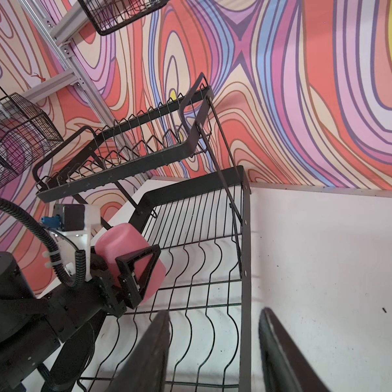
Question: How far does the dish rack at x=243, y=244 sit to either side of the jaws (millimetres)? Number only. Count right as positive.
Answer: 57

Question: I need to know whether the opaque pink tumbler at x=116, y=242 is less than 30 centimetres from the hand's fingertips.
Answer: yep

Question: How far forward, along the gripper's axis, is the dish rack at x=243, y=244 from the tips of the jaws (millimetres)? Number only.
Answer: 219

